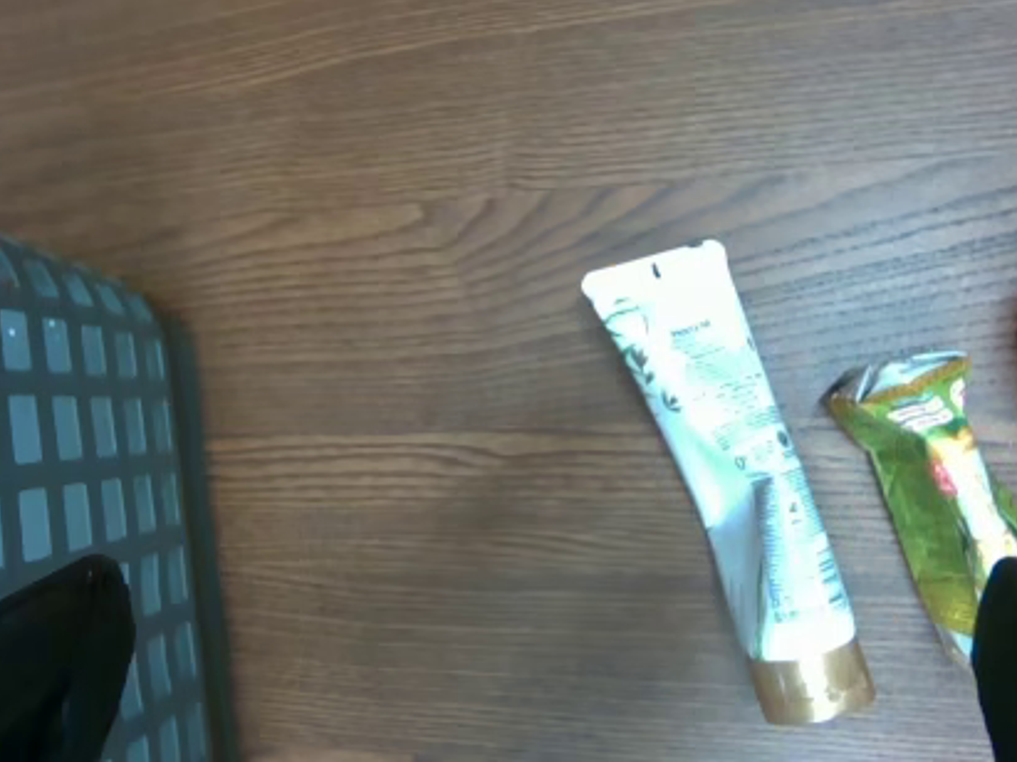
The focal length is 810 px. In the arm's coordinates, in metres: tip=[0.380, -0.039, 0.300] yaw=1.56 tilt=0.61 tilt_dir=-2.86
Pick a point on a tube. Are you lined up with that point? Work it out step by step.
Tube: pixel (666, 300)
Spot straight below the gripper: (659, 466)
Offset right in the picture ~ 0.005 m
Offset up in the picture ~ 0.077 m
Picture right, in the arm's axes = (cos(yaw), sin(yaw)) = (cos(1.56), sin(1.56)) = (0.011, 1.000)
Picture up, in the arm's axes = (-sin(yaw), cos(yaw)) = (-1.000, 0.011)
Move = offset right * picture right + offset up * picture up = 0.005 * (0.011, 1.000) + 0.077 * (-1.000, 0.011) = (-0.077, 0.006) m
Target = tip + move = (0.380, -0.039) + (-0.077, 0.006) = (0.303, -0.033) m
Distance to move = sqrt((-0.077)**2 + 0.006**2) = 0.077 m
Lined up (within 0.02 m)? 0.077 >= 0.02, so no
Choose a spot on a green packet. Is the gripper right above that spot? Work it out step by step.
Green packet: pixel (896, 402)
Spot straight below the gripper: (659, 466)
Offset right in the picture ~ 0.100 m
Offset up in the picture ~ 0.031 m
Picture right, in the arm's axes = (cos(yaw), sin(yaw)) = (cos(1.56), sin(1.56)) = (0.011, 1.000)
Picture up, in the arm's axes = (-sin(yaw), cos(yaw)) = (-1.000, 0.011)
Move = offset right * picture right + offset up * picture up = 0.100 * (0.011, 1.000) + 0.031 * (-1.000, 0.011) = (-0.030, 0.100) m
Target = tip + move = (0.380, -0.039) + (-0.030, 0.100) = (0.350, 0.061) m
Distance to move = sqrt((-0.030)**2 + 0.100**2) = 0.104 m
Lined up (within 0.02 m)? 0.104 >= 0.02, so no
